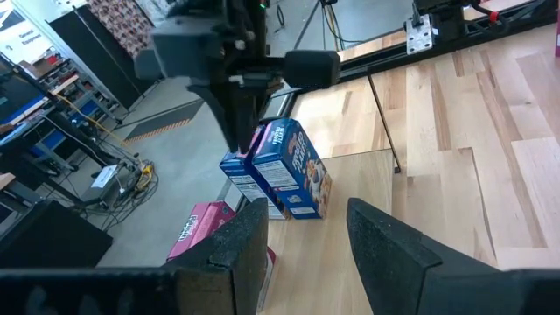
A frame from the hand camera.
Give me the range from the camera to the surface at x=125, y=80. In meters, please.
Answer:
Around 5.161 m
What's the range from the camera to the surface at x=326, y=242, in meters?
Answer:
Around 0.350 m
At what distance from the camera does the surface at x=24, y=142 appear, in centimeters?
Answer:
Around 265.9 cm
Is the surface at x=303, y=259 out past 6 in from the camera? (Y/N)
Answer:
Y
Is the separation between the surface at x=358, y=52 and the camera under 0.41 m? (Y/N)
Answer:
N
